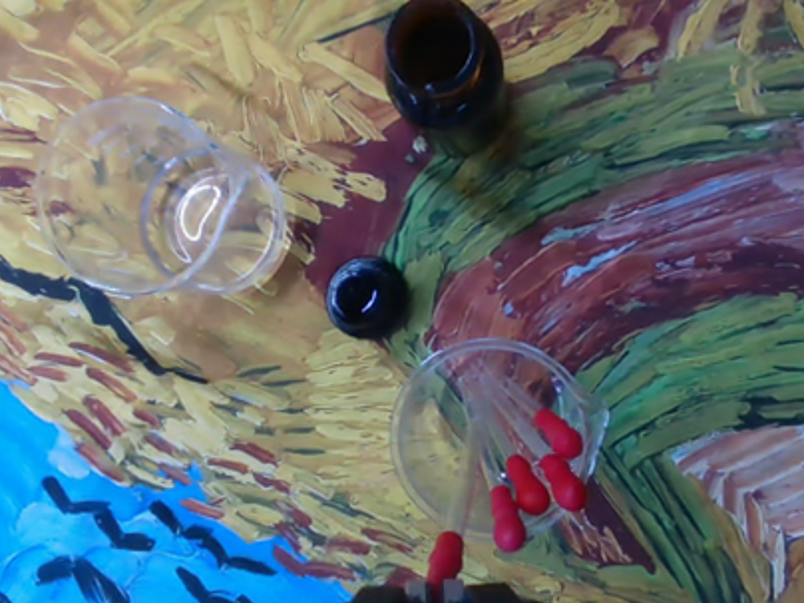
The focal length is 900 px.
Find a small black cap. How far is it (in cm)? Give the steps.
Location: (367, 285)
Edges: (367, 257), (367, 337)
Size in the image = 337 − 257 = 80 px
Real size ≈ 4.2 cm
Distance from the camera = focal length × real size ÷ size in the image = 900 × 4.2 ÷ 80 = 47.2 cm
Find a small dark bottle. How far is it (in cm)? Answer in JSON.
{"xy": [446, 72], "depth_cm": 39.1}
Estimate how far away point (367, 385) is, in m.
0.489
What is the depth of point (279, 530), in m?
0.497
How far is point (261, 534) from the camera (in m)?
0.498
